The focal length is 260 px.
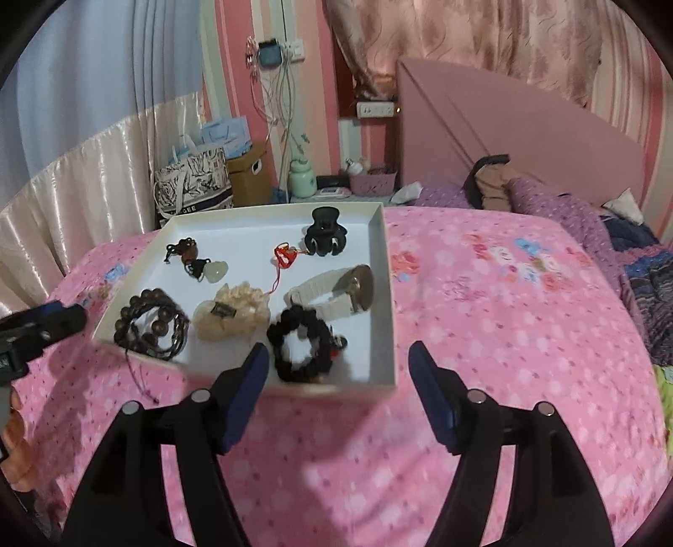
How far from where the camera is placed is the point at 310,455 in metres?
0.159

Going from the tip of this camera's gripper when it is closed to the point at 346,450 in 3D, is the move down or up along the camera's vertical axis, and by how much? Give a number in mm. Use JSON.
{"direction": "down", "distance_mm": 93}

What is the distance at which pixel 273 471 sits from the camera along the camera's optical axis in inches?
5.85

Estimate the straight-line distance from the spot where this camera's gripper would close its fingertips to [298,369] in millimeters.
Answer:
85

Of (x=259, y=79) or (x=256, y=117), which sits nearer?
(x=259, y=79)

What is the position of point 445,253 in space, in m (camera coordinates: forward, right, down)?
(0.288, 0.129, -0.027)

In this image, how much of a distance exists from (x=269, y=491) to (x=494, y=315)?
0.252 metres

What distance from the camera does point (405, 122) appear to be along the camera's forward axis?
808mm

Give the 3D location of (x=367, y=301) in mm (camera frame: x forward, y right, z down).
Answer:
(238, 28, 23)

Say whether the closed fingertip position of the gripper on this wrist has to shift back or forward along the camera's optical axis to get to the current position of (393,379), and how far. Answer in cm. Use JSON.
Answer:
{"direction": "forward", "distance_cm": 3.9}

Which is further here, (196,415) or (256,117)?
(256,117)

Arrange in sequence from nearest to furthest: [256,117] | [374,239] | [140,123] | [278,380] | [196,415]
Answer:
1. [196,415]
2. [278,380]
3. [374,239]
4. [140,123]
5. [256,117]

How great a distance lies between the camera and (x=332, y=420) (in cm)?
18.0

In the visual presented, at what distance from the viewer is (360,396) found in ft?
0.576

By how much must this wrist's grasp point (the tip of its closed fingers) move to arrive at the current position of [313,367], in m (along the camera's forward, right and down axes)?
(0.065, -0.019, 0.034)

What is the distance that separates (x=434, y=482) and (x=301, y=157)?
1114 millimetres

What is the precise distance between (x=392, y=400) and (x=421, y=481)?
0.072 meters

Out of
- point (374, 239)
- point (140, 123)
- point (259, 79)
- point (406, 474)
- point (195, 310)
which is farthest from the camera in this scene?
point (259, 79)

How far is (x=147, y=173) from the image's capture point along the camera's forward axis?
55.5 cm

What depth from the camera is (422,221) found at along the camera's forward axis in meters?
0.340

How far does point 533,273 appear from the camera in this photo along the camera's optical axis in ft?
0.835

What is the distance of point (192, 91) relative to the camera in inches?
29.78

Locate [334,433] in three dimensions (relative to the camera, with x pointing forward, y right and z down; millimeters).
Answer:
(171, -2, 119)

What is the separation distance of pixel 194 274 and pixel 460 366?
31.6 centimetres

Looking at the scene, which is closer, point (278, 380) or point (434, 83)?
point (278, 380)

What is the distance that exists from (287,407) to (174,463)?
12.1 cm

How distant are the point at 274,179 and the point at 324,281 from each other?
98.5 centimetres
